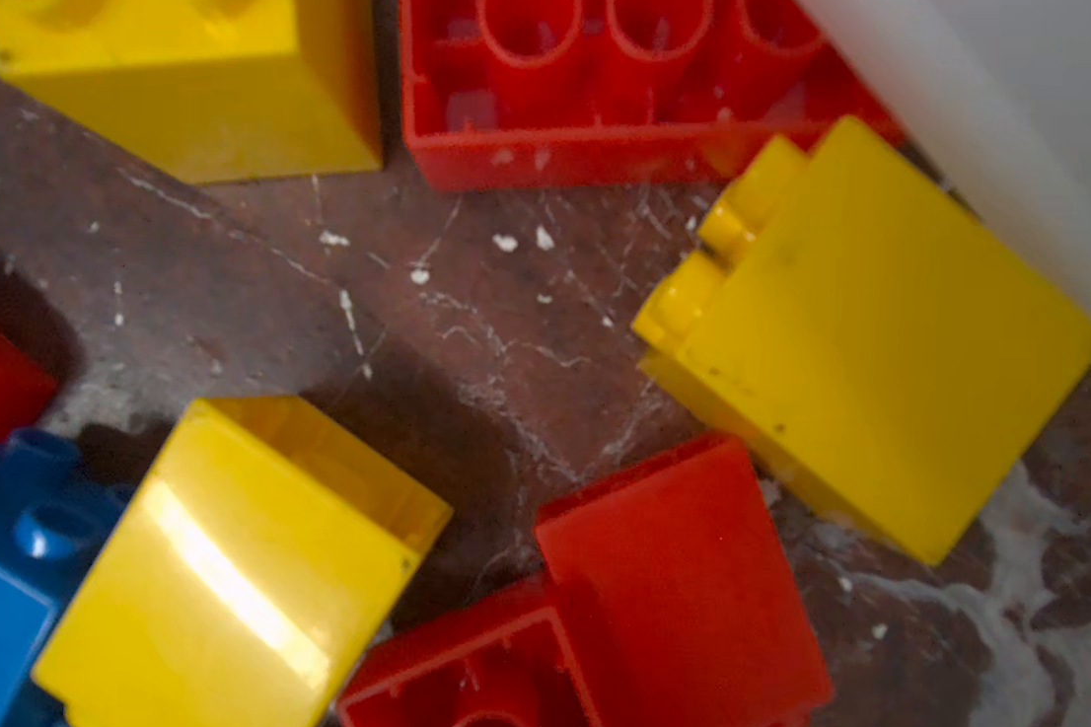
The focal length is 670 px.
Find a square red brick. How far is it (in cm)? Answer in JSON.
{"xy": [688, 585], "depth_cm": 9.3}
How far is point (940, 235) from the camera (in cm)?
7.5
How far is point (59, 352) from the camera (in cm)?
10.9
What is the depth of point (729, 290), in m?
0.076
